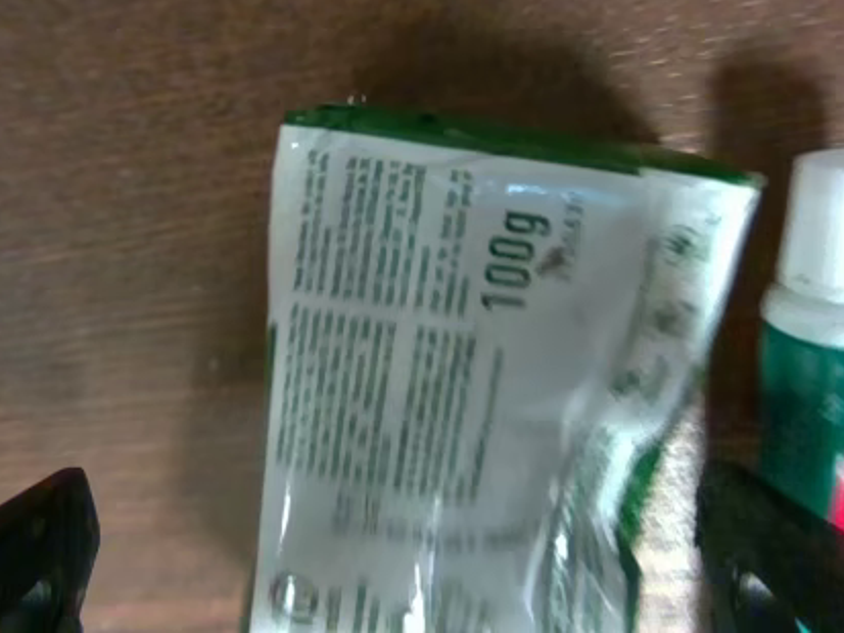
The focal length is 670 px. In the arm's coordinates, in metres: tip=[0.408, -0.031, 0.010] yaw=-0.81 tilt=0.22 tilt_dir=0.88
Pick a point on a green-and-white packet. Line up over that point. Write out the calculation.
Green-and-white packet: at (503, 262)
Where the gripper would land: (370, 506)
Error right in the picture ≈ 0.015 m
Error up in the picture ≈ 0.040 m
Picture right, in the arm's axes = (cos(yaw), sin(yaw)) = (cos(-0.81), sin(-0.81)) = (0.689, -0.724)
Picture up, in the arm's axes = (-sin(yaw), cos(yaw)) = (0.724, 0.689)
Move = error right × picture right + error up × picture up = 0.015 × (0.689, -0.724) + 0.040 × (0.724, 0.689) = (0.039, 0.017) m
Target = tip + move = (0.408, -0.031) + (0.039, 0.017) = (0.447, -0.014) m
Distance to move = √(0.039² + 0.017²) = 0.043 m
Lined up before moving (within 0.02 m)? 0.043 ≥ 0.02, so no
